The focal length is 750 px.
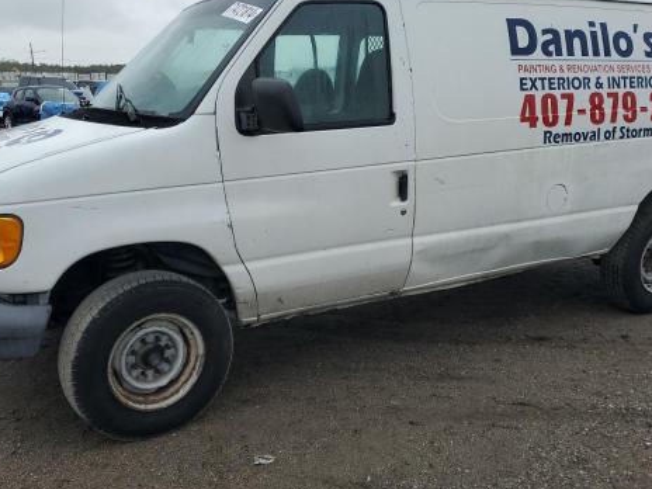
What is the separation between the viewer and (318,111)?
151 inches

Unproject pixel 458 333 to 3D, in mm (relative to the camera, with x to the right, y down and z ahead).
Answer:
(894, 600, 5037)

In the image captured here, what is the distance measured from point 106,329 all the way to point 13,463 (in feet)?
2.54

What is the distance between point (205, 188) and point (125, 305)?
655 millimetres

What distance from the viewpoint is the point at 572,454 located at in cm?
344

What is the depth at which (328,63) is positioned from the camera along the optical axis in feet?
12.8

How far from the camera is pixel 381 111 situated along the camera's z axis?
156 inches

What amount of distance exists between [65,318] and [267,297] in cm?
106

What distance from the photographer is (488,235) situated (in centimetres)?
445

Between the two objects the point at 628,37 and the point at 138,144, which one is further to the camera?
the point at 628,37

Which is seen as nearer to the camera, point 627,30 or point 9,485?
point 9,485

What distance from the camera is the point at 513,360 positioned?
457 centimetres

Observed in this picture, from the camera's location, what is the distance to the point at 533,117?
4466 mm

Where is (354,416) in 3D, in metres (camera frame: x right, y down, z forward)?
(0.15, 0.89, 3.88)

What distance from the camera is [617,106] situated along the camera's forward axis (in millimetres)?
4812

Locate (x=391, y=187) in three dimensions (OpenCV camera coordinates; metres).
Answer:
(0.35, -0.31, 4.02)

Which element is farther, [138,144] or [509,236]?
[509,236]

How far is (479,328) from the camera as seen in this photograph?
5147 mm

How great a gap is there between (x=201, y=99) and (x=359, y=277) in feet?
4.16

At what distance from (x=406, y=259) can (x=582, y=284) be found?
263 cm

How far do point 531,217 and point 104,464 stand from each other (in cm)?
281
